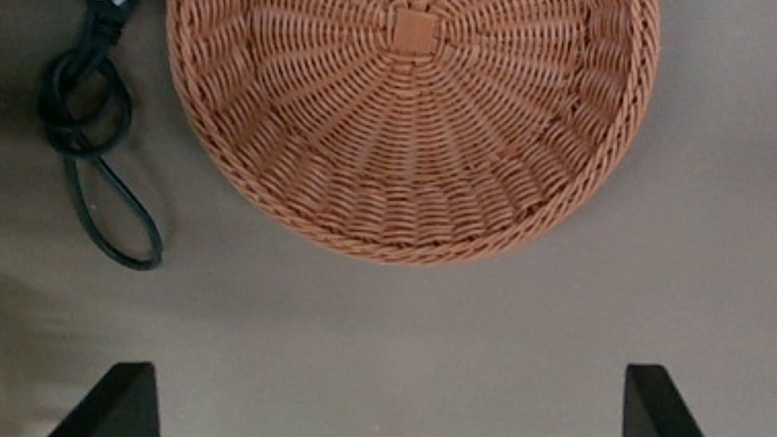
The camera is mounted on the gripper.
Tell me the along-axis distance from the gripper's tips to the reddish-brown wicker basket at (411, 23). (in centimetres) Around 35.8 centimetres
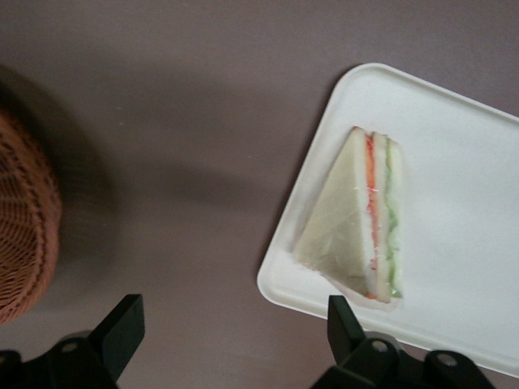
Tell me the along-axis distance from the gripper's tips to the sandwich at (361, 224). (in centimetres) Around 8.9 centimetres
